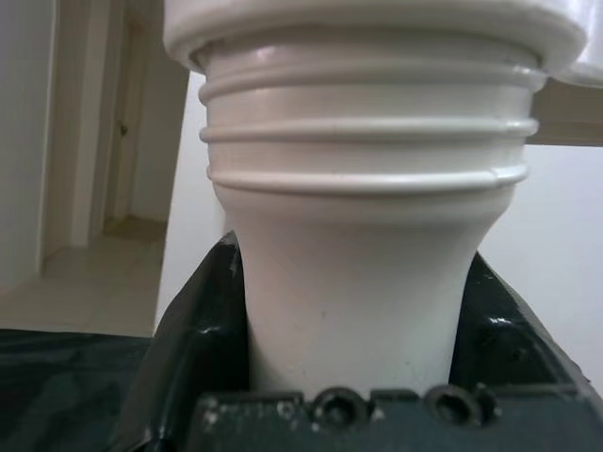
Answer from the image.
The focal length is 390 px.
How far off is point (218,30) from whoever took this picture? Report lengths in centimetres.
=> around 6.1 cm
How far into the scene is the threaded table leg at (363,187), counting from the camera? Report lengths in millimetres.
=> around 59 mm
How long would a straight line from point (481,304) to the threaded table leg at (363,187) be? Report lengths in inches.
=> around 1.1 in
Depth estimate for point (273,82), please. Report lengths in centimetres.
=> around 6.2 cm
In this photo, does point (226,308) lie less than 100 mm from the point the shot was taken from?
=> yes
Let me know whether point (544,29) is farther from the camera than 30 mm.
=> yes
